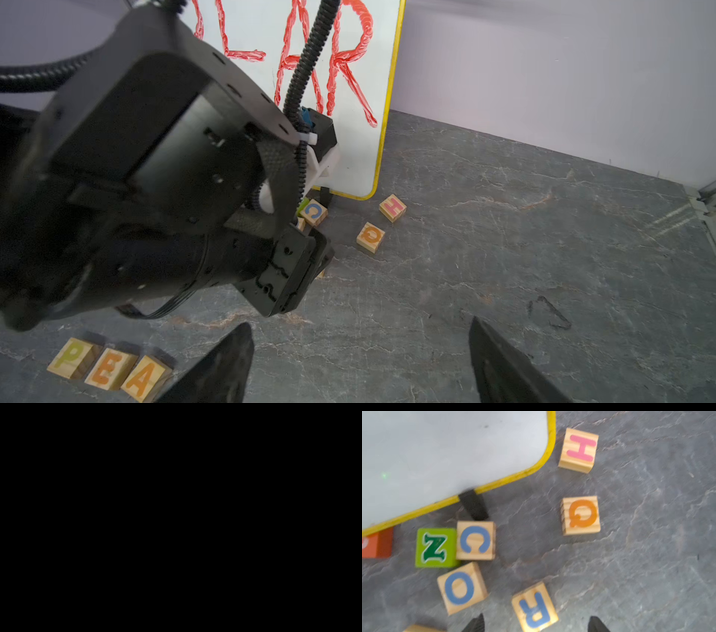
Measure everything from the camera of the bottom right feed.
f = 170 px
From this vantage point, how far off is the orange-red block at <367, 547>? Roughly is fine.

around 128 millimeters

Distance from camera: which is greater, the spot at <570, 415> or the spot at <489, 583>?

the spot at <570, 415>

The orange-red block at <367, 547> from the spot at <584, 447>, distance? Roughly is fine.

around 198 millimeters

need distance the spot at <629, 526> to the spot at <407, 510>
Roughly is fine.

around 190 millimeters

